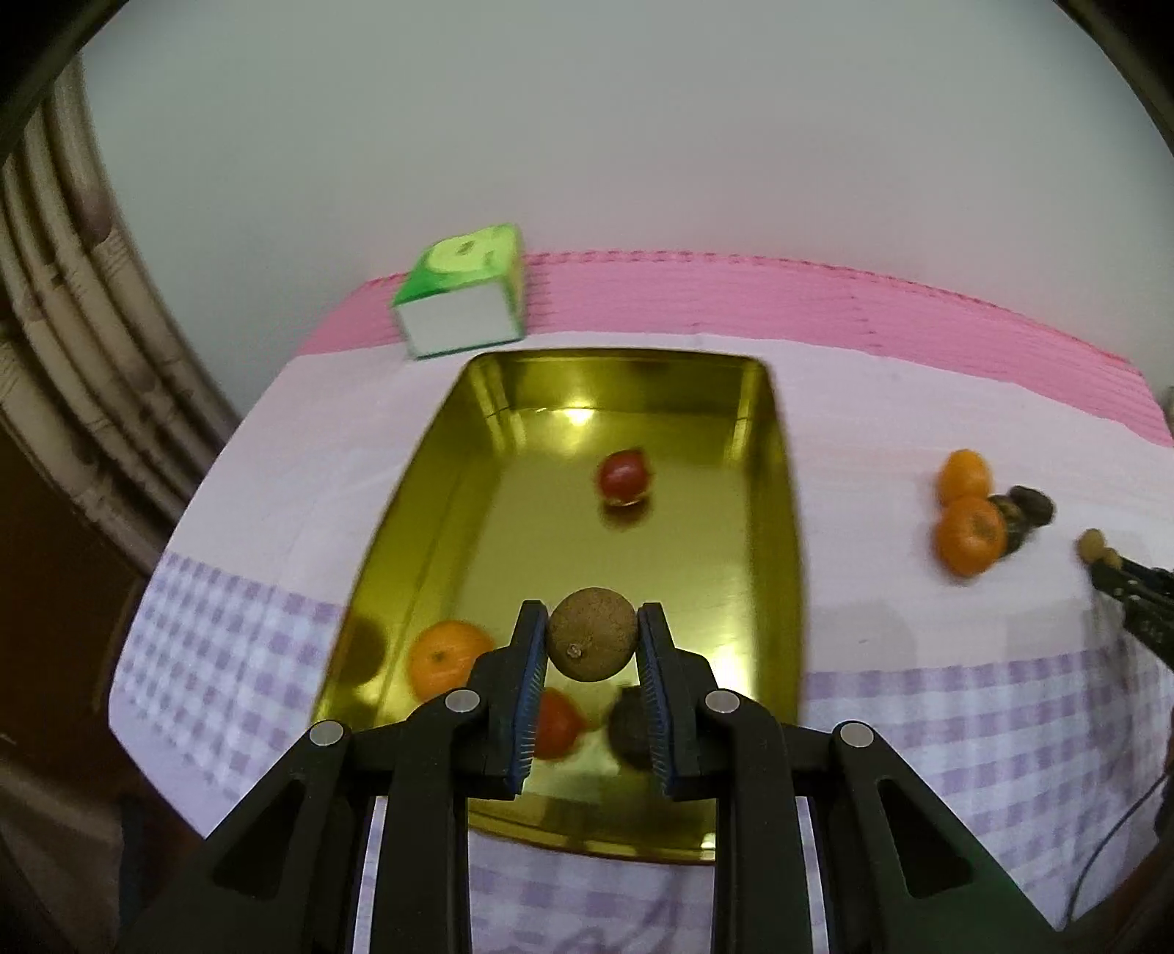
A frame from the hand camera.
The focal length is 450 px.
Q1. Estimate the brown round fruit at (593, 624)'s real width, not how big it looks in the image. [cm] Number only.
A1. 2.2

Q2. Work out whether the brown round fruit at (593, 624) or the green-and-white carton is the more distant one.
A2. green-and-white carton

